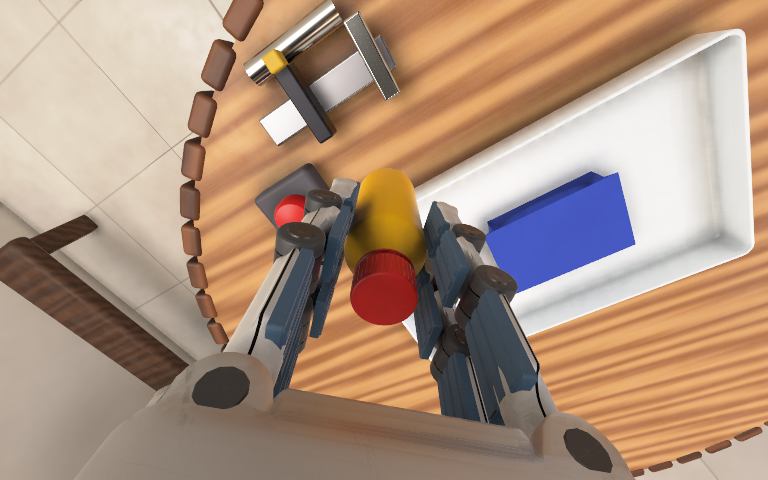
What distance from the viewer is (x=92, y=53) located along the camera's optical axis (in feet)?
3.296

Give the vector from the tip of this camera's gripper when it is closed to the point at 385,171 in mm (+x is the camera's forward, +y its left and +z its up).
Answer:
(53, 0, 50)

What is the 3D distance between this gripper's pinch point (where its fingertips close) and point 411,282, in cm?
4.0

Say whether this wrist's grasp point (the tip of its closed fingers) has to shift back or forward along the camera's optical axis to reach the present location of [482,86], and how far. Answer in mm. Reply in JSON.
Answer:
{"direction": "forward", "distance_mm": 224}

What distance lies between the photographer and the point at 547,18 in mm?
341

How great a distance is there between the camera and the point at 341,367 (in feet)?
2.002

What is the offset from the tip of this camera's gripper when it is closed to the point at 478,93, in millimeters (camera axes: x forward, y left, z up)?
(228, -116, 185)

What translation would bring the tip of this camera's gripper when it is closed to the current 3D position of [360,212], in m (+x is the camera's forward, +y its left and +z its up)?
(0.002, 0.012, 0.018)

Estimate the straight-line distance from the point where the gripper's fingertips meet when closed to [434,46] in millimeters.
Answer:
313

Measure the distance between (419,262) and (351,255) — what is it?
31 millimetres

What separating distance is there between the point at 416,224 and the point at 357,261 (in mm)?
33

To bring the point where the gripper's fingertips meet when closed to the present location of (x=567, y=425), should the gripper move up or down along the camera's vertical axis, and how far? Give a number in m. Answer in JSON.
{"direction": "down", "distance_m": 0.030}

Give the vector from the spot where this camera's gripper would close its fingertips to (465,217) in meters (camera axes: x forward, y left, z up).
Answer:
(0.301, -0.119, 0.038)

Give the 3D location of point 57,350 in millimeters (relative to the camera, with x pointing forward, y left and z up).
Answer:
(1203, 1281, -434)

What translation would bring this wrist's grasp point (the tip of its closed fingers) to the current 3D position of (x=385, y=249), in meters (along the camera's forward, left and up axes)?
(-0.025, 0.000, 0.001)

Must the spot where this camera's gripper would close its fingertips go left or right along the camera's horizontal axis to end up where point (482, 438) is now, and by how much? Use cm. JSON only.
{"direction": "right", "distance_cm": 1.7}

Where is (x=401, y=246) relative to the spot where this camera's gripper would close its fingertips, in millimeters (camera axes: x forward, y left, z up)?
(-18, -7, 2)

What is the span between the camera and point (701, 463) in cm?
118.6

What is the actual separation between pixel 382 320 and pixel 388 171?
4.42 inches

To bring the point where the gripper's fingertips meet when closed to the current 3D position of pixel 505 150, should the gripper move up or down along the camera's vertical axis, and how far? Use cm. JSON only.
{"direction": "up", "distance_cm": 11.1}
